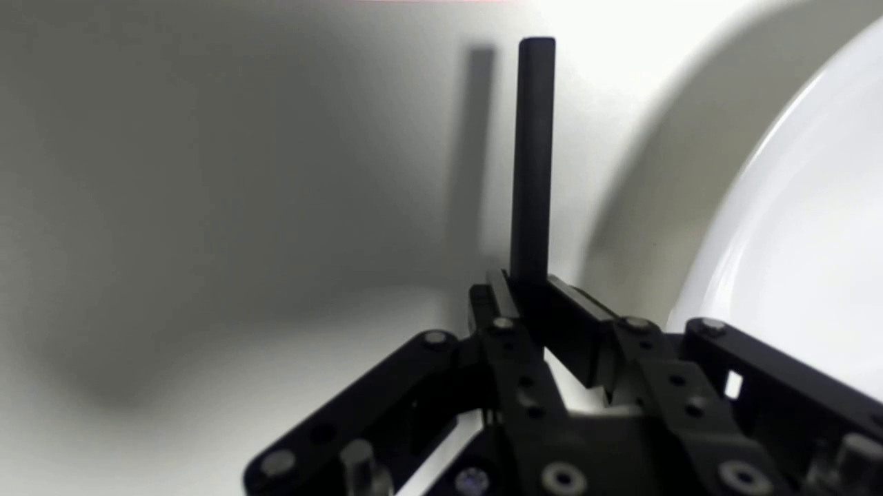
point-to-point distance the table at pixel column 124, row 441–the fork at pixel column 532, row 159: 0.196 meters
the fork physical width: 0.011 meters
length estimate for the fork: 0.074 meters
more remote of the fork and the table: the table
